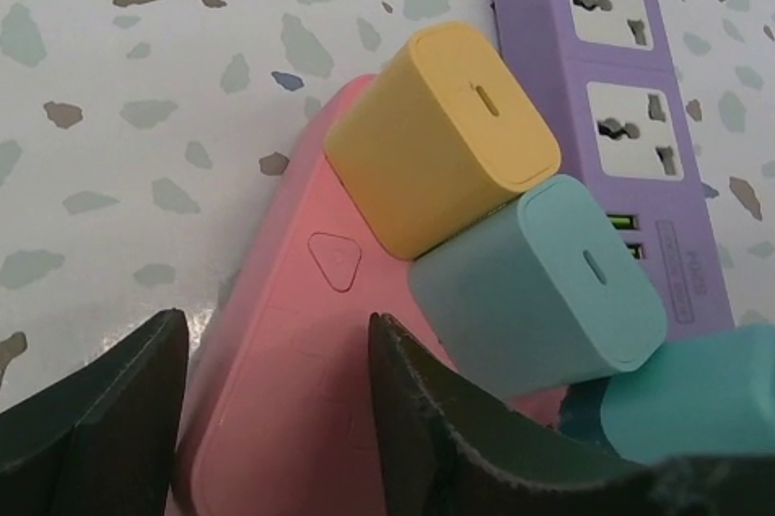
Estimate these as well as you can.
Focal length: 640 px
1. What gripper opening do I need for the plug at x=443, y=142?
48 millimeters.
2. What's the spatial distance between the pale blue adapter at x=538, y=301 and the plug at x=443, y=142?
39 millimeters.
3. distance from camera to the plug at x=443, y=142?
138 millimeters.
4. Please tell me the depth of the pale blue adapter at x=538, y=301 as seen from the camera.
133 millimeters.
